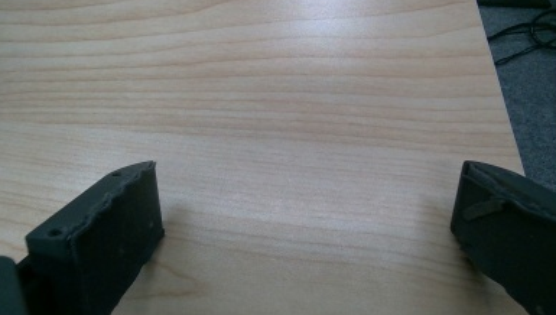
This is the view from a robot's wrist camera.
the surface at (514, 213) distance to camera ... 6.5 centimetres
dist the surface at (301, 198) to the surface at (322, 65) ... 5.8 centimetres
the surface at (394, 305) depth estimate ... 8.9 centimetres
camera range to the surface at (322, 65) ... 12.9 centimetres
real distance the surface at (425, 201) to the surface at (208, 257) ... 7.2 centimetres
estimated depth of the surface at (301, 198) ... 10.3 centimetres
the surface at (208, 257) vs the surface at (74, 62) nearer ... the surface at (208, 257)
